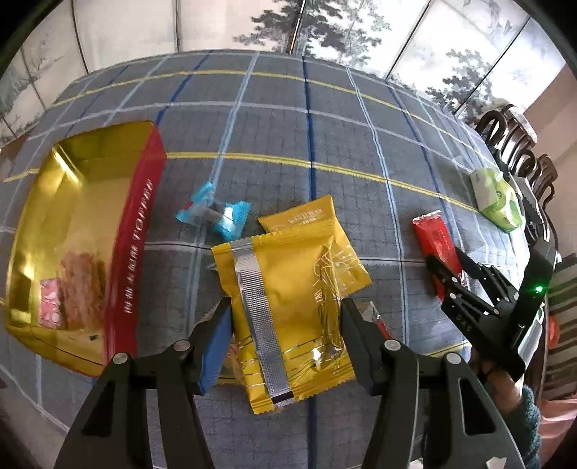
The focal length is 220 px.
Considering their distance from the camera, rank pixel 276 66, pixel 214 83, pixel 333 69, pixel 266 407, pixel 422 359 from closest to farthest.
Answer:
pixel 422 359 → pixel 266 407 → pixel 214 83 → pixel 276 66 → pixel 333 69

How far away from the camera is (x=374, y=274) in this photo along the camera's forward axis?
0.682 feet

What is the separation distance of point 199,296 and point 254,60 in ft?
1.427

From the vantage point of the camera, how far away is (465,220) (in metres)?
0.273

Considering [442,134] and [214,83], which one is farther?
[442,134]

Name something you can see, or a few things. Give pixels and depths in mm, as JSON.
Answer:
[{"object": "yellow snack packet", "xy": [285, 318], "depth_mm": 103}]

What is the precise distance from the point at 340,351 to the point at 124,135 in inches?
11.15

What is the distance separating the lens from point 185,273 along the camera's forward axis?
174 mm

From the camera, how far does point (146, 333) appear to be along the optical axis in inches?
5.85

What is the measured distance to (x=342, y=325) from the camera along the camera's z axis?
9.6 centimetres

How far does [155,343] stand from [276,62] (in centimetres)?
49.2

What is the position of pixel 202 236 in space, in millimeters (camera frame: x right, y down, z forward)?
(-76, -8, 188)

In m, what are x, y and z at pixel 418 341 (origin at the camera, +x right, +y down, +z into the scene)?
(0.140, 0.102, 0.191)

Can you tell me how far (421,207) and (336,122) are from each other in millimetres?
169

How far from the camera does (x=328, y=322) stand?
107mm

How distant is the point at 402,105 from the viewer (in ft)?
1.191

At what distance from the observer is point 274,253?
11.1 centimetres

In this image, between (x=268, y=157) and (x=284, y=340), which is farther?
(x=268, y=157)
